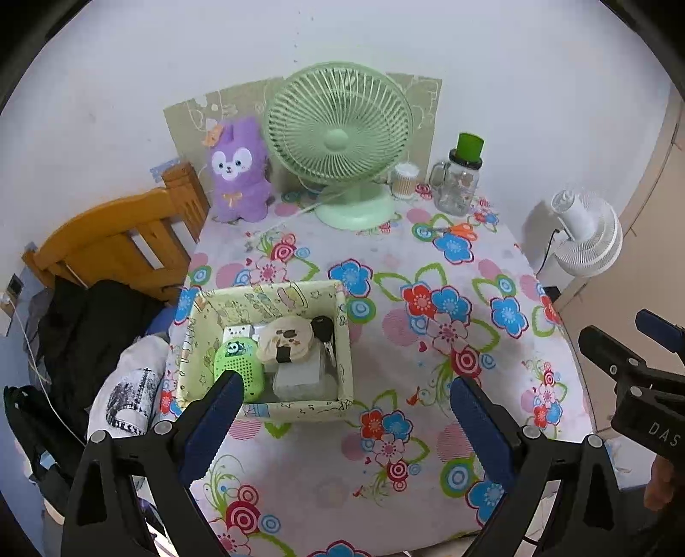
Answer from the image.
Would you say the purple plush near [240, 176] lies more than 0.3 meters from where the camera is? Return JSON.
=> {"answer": true}
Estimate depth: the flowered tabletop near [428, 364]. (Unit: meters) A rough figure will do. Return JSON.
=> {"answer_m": 0.36}
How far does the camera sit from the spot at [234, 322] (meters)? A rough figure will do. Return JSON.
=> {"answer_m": 0.37}
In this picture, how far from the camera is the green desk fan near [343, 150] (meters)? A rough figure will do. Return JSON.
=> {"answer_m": 0.33}
